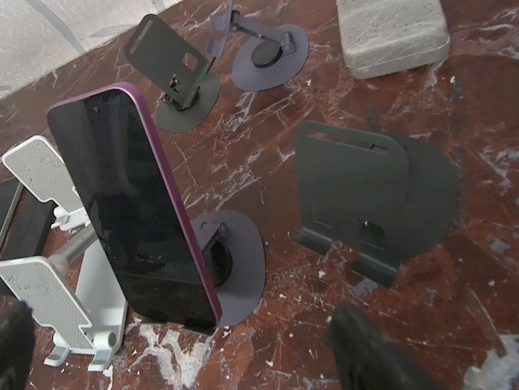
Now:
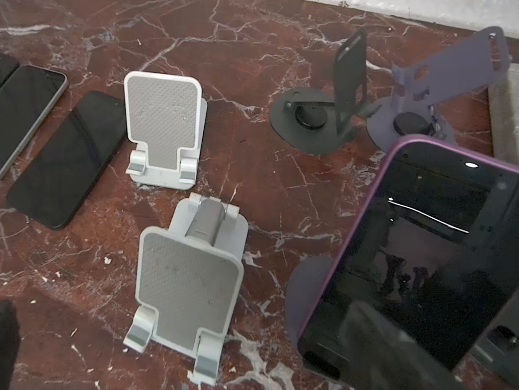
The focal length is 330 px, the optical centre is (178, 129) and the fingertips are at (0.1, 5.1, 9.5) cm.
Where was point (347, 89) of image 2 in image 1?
[171, 66]
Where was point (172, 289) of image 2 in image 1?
[41, 303]
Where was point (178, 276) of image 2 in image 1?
[34, 291]
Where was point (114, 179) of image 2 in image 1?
[54, 236]
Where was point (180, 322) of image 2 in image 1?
[68, 328]
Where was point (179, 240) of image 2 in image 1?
[11, 264]
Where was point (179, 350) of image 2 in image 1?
[87, 353]
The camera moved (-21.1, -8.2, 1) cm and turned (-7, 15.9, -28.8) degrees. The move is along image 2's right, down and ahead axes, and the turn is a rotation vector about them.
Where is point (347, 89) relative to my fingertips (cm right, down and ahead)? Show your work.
Match in image 1: (171, 66)
Lens distortion: small
Corrected for the turn = (171, 66) rotated by (7, -15.9, 28.8) degrees = (123, 3)
Disparity in x = 123 - 347 = -224 px
Pixels from centre = 123 - 178 = -55 px
Depth = (focal length * move right - pixels from centre * move ahead) / disparity = (330 * (-21.1) - (-55) * 1) / (-224) = (-6963 - (-55)) / (-224) = -6908 / (-224) = 30.8 cm
Right of the camera ~ 15.9 cm
Down from the camera ~ -3.5 cm
From the fingertips = (right, down, depth) - fingertips = (15.9, -3.5, 30.8) - (0.1, 5.1, 9.5) = (15.8, -8.6, 21.3) cm
Between the fingers? no
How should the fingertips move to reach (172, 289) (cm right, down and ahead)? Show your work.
Match in image 1: (41, 303)
Lens distortion: small
Corrected for the turn = (41, 303) rotated by (7, -15.9, 28.8) degrees = (-144, 162)
Disparity in x = -144 - 172 = -316 px
Pixels from centre = -144 - 178 = -322 px
Depth = (focal length * move right - pixels from centre * move ahead) / disparity = (330 * (-21.1) - (-322) * 1) / (-316) = (-6963 - (-322)) / (-316) = -6641 / (-316) = 21.0 cm
Right of the camera ~ -0.4 cm
Down from the camera ~ 9.5 cm
From the fingertips = (right, down, depth) - fingertips = (-0.4, 9.5, 21.0) - (0.1, 5.1, 9.5) = (-0.5, 4.4, 11.5) cm
Between the fingers? no
